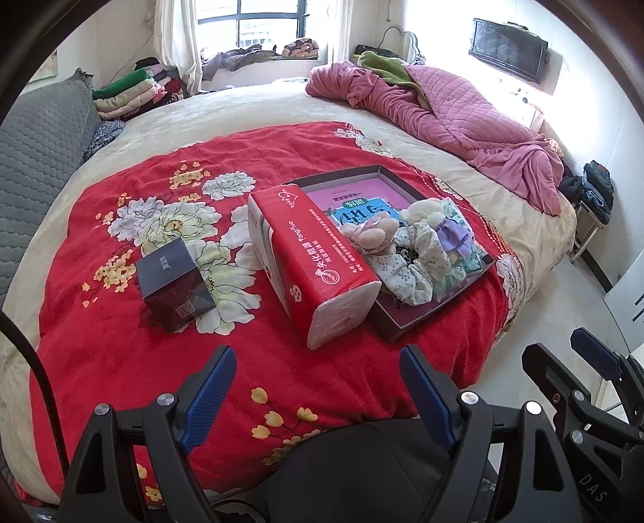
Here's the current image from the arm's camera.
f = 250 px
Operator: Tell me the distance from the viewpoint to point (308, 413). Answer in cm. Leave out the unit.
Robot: 22.1
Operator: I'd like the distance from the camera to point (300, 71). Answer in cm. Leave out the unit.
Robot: 218.6
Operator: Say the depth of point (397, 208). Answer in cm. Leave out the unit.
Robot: 42.5
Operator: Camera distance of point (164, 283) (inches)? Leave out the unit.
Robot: 9.0
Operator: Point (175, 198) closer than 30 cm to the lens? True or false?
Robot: false
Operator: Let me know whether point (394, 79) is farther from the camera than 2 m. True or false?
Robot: false
